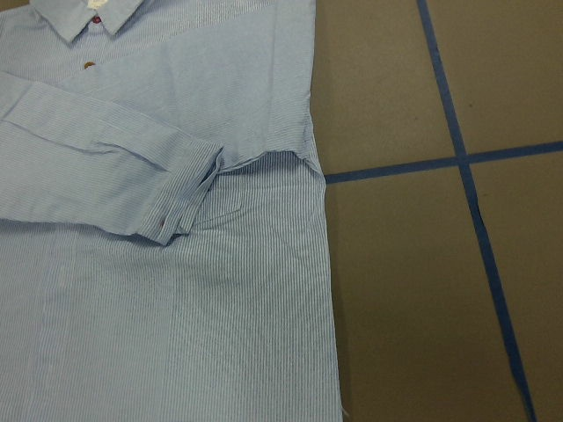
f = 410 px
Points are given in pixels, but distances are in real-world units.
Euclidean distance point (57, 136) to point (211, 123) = 18.1 cm.
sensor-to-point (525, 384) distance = 32.0 cm.
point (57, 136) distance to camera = 46.2 cm.
